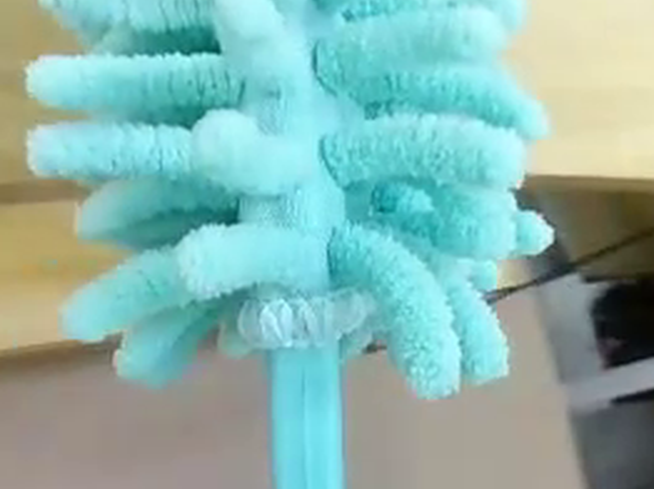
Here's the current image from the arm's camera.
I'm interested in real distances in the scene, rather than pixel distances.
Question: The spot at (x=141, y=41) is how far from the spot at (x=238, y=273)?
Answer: 35 mm

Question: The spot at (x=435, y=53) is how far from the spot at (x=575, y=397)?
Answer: 1966 mm

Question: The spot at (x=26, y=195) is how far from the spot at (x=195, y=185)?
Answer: 132 mm

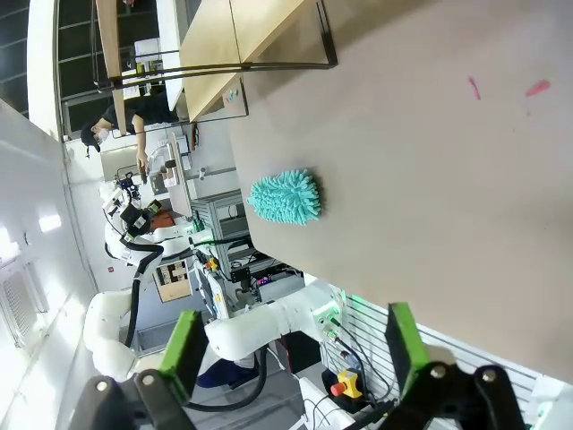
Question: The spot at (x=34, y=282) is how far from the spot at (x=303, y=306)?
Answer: 3022 mm

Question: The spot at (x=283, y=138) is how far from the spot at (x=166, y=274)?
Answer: 2560 mm

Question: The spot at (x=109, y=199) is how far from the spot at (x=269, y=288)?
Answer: 1896 mm

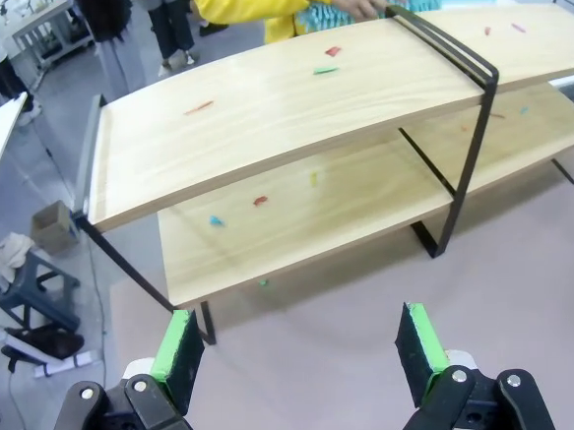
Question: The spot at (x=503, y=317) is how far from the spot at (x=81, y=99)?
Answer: 3721 mm

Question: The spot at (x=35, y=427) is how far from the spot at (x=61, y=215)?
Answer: 1186 mm

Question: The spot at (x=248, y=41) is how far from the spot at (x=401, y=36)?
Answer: 3056 mm

